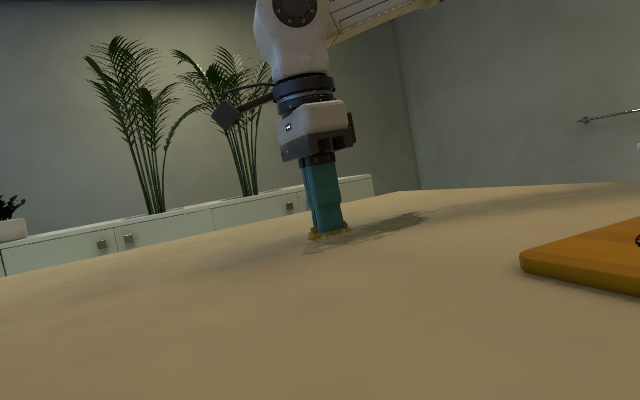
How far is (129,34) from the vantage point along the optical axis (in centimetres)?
358.1

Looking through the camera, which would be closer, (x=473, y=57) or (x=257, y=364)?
(x=257, y=364)

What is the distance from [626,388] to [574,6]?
340.4 centimetres

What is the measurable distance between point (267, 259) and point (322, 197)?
0.318 feet

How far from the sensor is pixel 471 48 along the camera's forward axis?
3.657 metres

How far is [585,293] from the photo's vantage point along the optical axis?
0.177 metres

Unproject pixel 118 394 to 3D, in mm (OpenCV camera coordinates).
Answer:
(-79, 76, 162)

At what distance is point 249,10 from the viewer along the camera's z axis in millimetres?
3980

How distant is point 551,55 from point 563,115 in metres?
0.443

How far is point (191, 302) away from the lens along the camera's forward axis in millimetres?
280

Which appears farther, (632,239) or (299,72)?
(299,72)

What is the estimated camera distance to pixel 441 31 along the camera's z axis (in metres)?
3.954

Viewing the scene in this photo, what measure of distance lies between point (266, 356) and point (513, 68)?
3.677 meters

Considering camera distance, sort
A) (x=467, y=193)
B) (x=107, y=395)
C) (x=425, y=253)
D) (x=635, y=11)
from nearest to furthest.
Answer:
(x=107, y=395), (x=425, y=253), (x=467, y=193), (x=635, y=11)

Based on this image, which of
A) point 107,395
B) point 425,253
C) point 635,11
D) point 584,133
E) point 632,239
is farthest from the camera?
point 584,133

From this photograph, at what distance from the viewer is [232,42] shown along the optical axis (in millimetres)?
3917

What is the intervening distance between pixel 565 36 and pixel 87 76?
3.705 meters

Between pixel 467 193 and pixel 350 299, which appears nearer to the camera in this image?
pixel 350 299

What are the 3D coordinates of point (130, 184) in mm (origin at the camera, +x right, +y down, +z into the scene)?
(-1643, -134, 3578)

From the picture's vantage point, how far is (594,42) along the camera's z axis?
2703 mm

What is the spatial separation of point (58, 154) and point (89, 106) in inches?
18.45

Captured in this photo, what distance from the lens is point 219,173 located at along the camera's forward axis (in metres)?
3.866

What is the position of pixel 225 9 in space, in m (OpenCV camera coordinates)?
(-0.892, -1.797, 3.893)
